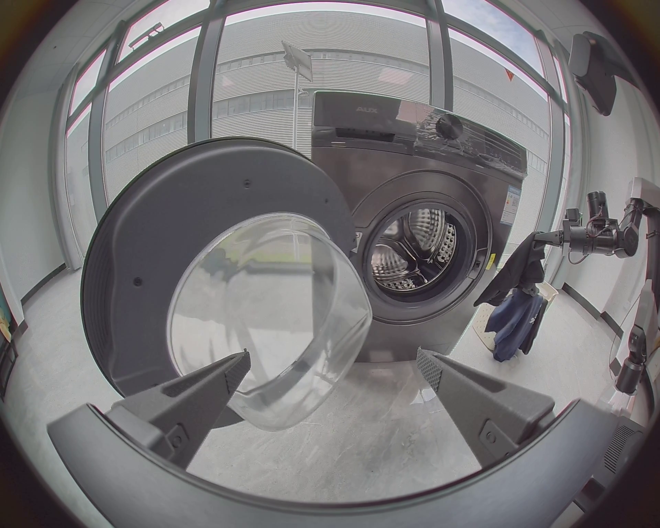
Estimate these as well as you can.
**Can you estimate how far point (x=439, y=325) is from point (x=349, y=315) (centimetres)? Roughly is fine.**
About 47 centimetres.

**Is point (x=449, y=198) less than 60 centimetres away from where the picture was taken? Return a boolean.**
true

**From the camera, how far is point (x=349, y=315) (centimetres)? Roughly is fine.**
I'd estimate 29 centimetres.

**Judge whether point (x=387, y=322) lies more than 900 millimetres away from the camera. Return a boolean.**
false

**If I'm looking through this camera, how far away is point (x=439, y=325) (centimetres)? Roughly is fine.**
Close to 56 centimetres.

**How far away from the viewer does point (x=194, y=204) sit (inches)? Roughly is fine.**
It's roughly 5 inches from the lens.

